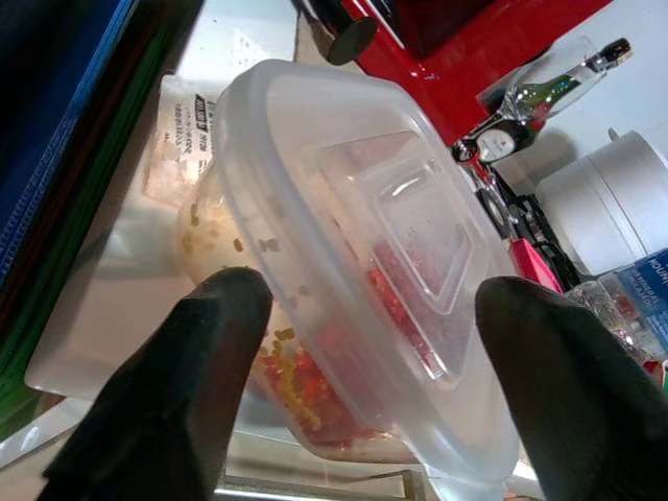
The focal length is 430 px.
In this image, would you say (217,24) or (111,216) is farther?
(217,24)

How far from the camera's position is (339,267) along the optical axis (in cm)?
9.3

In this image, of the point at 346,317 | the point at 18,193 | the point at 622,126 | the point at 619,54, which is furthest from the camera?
the point at 622,126

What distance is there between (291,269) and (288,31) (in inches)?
10.89

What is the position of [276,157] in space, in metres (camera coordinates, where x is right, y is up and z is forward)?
(-0.014, 0.021, 0.096)

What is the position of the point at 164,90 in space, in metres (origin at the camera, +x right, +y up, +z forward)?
(-0.072, 0.067, 0.174)

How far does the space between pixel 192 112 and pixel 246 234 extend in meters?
0.103

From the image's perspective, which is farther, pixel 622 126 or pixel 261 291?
pixel 622 126

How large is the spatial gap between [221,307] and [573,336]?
0.198ft

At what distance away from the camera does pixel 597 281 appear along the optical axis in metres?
0.298

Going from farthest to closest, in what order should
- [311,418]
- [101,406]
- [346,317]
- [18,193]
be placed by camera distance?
[18,193] → [311,418] → [346,317] → [101,406]

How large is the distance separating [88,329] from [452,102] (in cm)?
41.2

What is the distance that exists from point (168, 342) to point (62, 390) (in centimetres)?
9.7

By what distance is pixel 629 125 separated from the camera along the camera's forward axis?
702 millimetres

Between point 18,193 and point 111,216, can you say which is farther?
point 18,193

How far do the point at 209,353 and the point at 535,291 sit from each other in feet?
0.210

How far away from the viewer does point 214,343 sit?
68mm

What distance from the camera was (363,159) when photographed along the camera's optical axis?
0.157 m

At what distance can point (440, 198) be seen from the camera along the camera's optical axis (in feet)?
0.668

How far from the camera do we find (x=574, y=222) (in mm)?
632

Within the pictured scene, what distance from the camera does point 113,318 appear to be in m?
0.132

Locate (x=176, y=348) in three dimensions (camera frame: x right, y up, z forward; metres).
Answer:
(-0.025, -0.015, 0.064)

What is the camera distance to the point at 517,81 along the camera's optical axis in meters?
0.577
